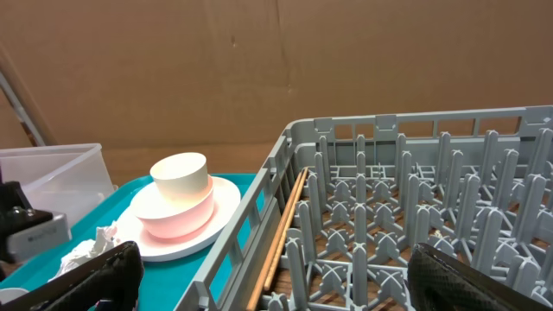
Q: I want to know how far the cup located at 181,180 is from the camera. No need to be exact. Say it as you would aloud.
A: Thirty-six centimetres.
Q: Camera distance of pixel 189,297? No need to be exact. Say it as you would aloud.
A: Nineteen centimetres.
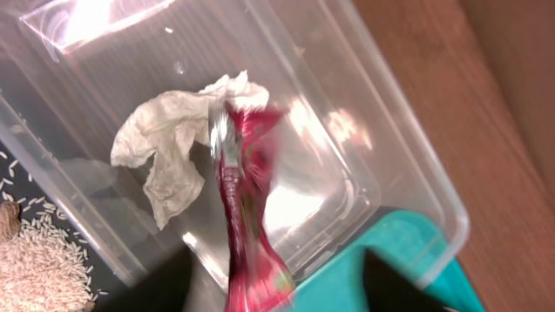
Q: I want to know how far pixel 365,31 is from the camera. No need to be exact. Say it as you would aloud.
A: Thirty centimetres.
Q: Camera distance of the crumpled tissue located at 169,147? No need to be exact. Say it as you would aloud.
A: Twenty-two centimetres.
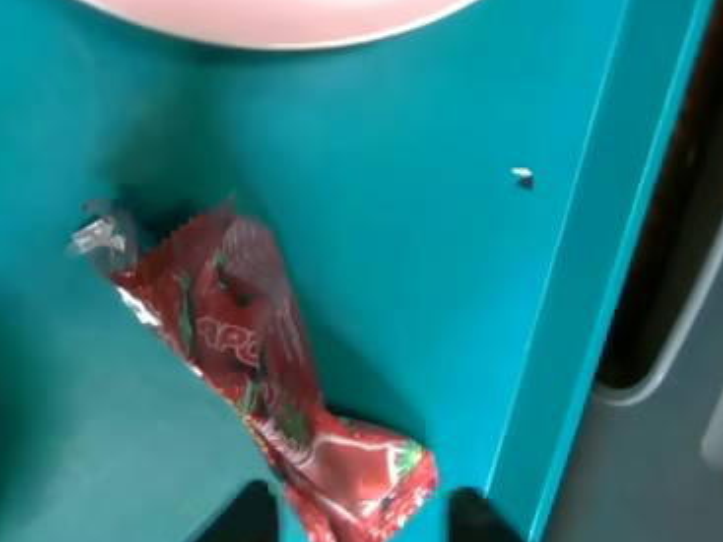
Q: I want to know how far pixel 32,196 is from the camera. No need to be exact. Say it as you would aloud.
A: Sixteen centimetres.
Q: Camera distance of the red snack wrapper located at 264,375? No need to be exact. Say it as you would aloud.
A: Fourteen centimetres.
